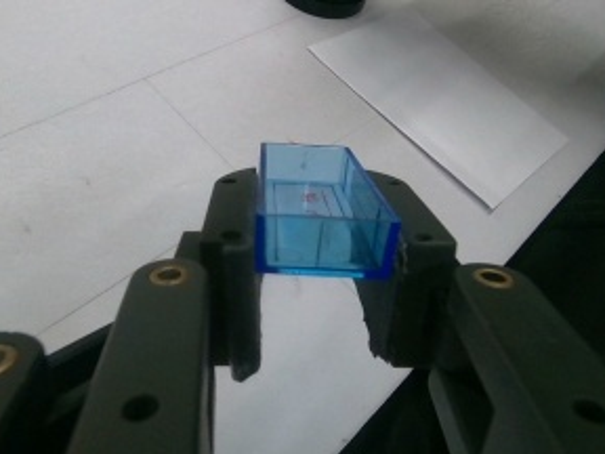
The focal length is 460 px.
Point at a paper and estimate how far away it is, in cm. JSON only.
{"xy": [437, 95], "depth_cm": 29.0}
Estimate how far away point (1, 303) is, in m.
0.173
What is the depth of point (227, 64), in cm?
26.4
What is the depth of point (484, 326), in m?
0.068
